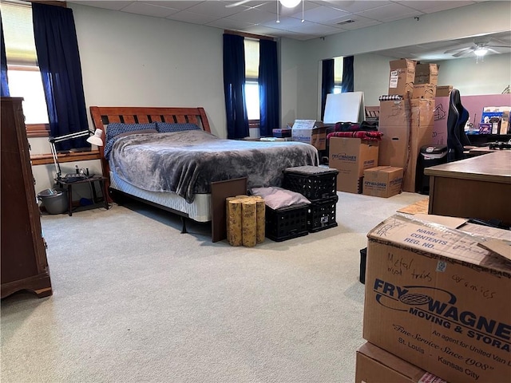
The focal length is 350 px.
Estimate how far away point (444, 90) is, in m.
5.531
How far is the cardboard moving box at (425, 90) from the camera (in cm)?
500.0
